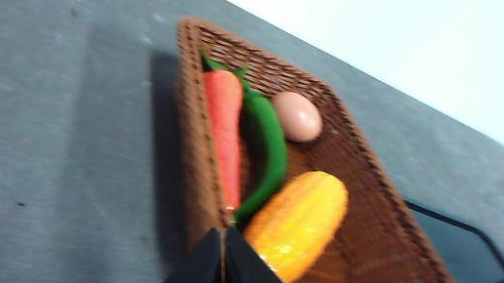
Query: Measured against the basket located at 397,273, does the green pepper located at 267,147 sit left or right in the frame?
Result: left
Query: Based on this camera view, which vertical direction (up or down) moves the gripper toward the basket located at 397,273?
Result: down
Query: Direction in the image for moving the green pepper located at 267,147 to the basket located at 397,273? Answer up or down.
Result: down
Query: i'm wondering: would 30 centimeters forward leave the fingertips short of the green pepper located at 267,147?
Result: no
